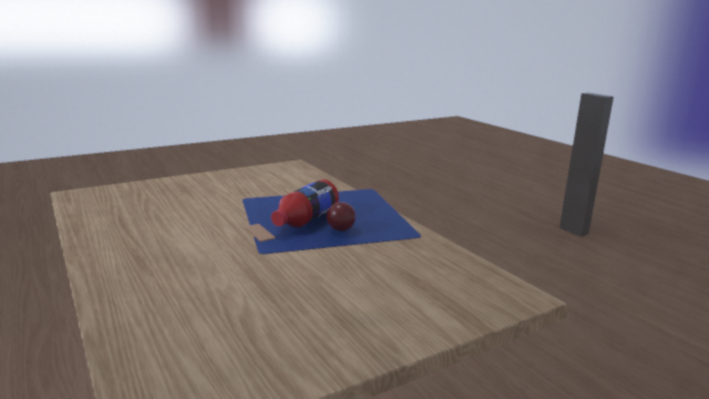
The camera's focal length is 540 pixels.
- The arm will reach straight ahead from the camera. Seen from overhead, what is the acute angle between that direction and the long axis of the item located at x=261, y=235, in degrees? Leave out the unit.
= 33
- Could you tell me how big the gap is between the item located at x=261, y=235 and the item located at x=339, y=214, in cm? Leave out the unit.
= 11
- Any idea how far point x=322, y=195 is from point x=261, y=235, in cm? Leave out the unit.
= 15
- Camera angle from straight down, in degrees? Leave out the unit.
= 70
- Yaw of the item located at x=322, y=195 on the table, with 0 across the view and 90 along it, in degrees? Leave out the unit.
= 60
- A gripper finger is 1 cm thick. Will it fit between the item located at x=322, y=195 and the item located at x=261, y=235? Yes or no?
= yes
